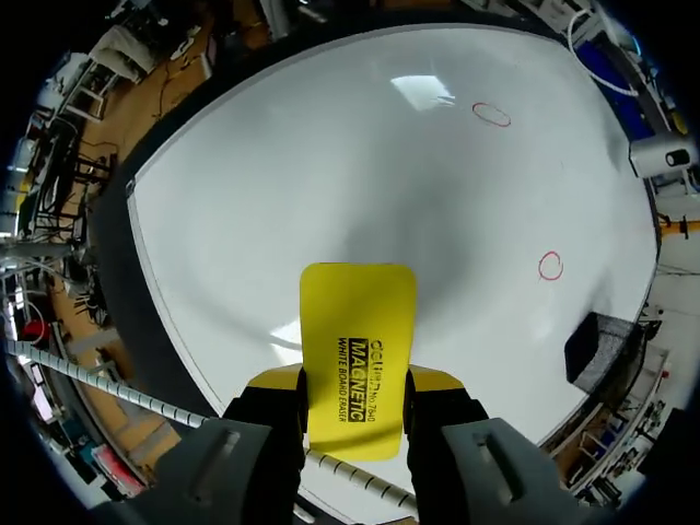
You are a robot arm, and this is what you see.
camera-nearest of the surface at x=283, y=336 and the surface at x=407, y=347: the surface at x=407, y=347
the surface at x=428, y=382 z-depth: 0.081 m
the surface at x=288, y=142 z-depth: 0.163 m
